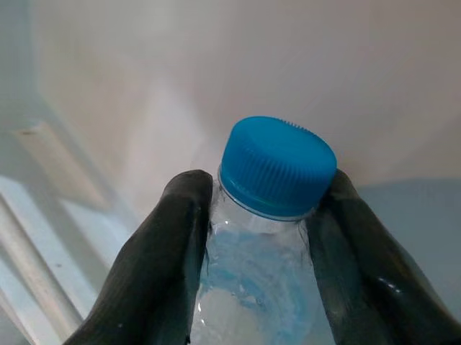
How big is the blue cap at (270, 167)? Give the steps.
Actual size ≈ 2.8 cm
Opposite edges: (225, 150), (326, 188)
Apparent size = √((326 - 225)² + (188 - 150)²) = 108 px
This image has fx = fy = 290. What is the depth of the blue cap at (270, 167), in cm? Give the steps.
Distance = focal length × actual size / apparent size = 290 × 2.8 / 108 = 7.5 cm
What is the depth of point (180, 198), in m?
0.072
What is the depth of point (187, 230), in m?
0.065
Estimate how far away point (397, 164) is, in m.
0.087
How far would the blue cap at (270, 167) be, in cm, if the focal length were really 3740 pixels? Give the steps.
Distance = focal length × actual size / apparent size = 3740 × 2.8 / 108 = 97.0 cm
